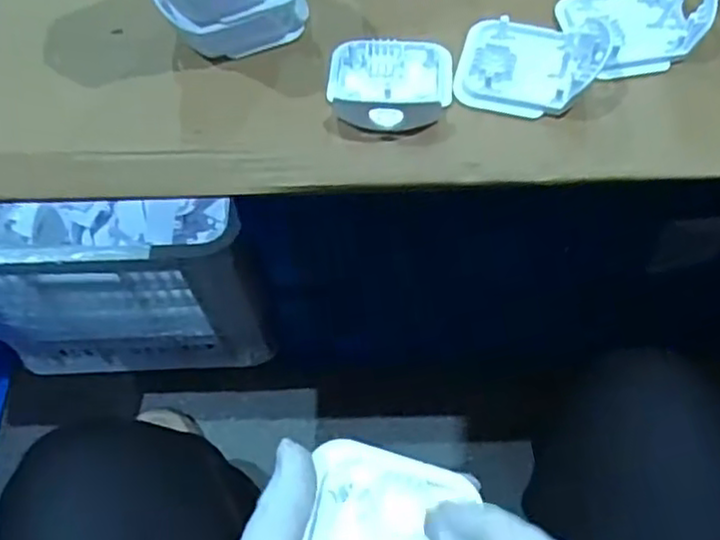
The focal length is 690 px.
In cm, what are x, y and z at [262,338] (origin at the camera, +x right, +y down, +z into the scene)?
(-12.4, 8.8, 88.6)

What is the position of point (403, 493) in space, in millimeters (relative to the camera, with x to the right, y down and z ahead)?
(20, 102, 314)

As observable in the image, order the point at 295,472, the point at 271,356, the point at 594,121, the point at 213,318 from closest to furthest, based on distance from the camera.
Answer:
the point at 295,472
the point at 594,121
the point at 213,318
the point at 271,356

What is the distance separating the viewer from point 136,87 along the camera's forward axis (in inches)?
20.08

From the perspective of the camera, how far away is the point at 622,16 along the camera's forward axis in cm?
52.5

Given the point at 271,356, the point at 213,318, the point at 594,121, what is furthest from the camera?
the point at 271,356

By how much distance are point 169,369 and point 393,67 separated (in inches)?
24.26

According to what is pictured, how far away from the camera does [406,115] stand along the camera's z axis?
1.532 feet

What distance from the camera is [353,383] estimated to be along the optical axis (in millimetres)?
897

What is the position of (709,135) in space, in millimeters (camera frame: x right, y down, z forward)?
(244, -94, 473)

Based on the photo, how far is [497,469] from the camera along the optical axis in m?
0.887

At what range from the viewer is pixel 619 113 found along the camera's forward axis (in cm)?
48.6

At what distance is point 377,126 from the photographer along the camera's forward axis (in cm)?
47.1

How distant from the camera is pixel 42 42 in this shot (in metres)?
0.535

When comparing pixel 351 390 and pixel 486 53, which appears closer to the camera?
pixel 486 53

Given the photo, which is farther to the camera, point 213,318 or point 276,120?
point 213,318

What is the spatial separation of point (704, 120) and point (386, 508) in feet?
1.169

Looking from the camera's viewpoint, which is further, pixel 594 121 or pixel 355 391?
pixel 355 391

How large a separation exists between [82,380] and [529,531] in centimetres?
82.8

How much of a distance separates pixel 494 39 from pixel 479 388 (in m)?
0.483

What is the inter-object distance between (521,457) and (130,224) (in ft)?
1.880

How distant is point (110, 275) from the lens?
2.389ft

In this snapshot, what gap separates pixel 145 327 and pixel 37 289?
4.96 inches
